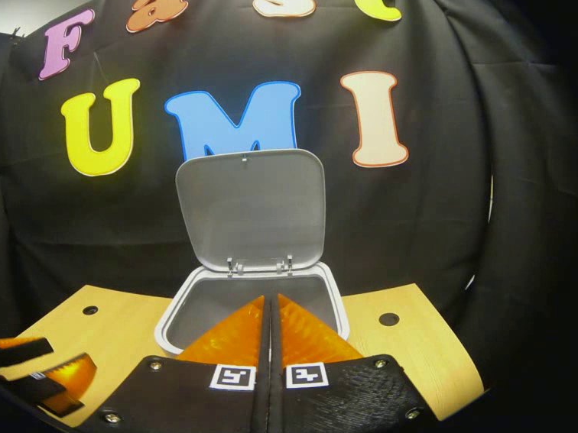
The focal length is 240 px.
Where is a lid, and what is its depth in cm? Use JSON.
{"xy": [251, 194], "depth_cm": 31.9}
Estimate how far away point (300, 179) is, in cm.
31.3
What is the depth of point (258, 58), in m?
0.541
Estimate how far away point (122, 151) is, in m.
0.560
